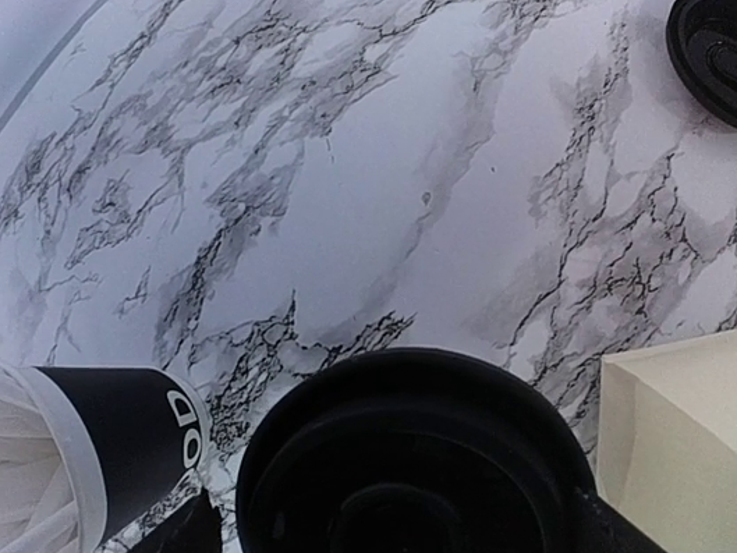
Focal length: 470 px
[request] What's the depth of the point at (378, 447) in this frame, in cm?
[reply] Roughly 8.3 cm.
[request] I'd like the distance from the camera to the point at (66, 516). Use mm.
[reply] Roughly 120 mm.
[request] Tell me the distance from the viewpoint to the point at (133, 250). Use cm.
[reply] Roughly 24.9 cm.
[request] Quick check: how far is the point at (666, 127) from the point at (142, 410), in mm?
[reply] Roughly 275 mm.
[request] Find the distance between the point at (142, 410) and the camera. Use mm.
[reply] Roughly 180 mm.
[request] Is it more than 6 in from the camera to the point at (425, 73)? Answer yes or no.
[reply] Yes.
